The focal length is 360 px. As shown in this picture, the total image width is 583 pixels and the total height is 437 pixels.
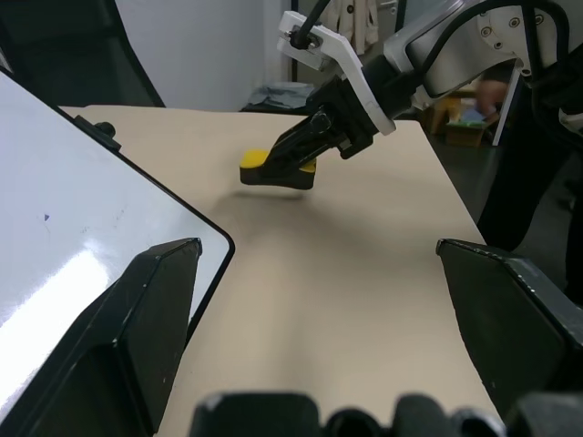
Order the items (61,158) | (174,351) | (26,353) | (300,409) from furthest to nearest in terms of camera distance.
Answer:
(61,158), (26,353), (174,351), (300,409)

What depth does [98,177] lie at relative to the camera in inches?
7.66

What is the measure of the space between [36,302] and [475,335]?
0.505 ft

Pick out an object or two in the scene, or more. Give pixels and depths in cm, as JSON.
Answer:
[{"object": "eraser", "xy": [257, 177], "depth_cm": 35.4}]

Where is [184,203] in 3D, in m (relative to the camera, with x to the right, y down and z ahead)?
(-0.068, -0.011, 0.226)

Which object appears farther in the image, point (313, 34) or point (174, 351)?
point (313, 34)

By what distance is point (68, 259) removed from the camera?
0.515 ft

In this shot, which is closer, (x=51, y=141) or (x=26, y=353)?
(x=26, y=353)

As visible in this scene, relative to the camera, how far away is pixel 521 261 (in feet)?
0.243

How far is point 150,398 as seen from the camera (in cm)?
6.7

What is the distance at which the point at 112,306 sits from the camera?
0.207 ft

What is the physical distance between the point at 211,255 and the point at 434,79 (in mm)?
204

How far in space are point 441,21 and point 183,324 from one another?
26.0 cm

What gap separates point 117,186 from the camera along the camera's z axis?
0.200 metres

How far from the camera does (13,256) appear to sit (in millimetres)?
143

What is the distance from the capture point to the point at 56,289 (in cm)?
14.6

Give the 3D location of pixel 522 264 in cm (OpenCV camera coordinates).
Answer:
(4.8, 0.9, 7.4)

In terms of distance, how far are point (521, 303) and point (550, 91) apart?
245 millimetres
